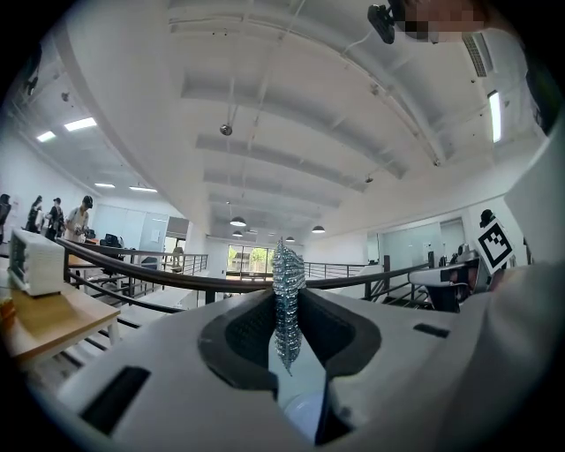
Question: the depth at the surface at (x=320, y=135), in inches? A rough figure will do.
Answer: It's roughly 106 in from the lens.

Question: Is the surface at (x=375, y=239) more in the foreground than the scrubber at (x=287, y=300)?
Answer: Nope.

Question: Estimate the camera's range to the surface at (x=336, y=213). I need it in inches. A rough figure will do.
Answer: Approximately 229 in.

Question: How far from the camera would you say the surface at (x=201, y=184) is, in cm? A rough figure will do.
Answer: 410 cm or so.

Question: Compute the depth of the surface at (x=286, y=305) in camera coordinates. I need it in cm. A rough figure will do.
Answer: That's 10 cm.

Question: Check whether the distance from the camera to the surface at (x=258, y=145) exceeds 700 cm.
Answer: Nope.

